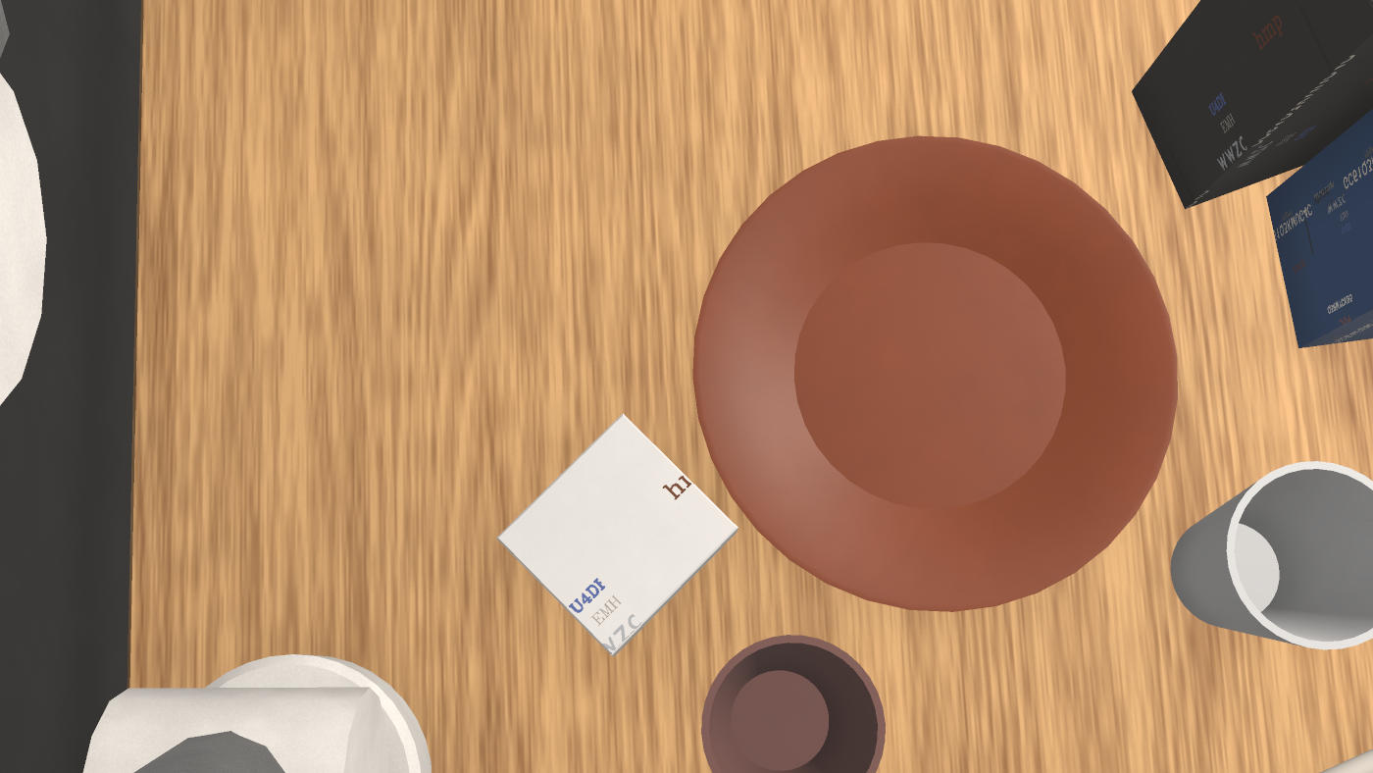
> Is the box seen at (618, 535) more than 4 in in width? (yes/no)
No.
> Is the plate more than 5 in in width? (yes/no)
Yes.
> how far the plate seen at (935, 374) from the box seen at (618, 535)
6.4 in
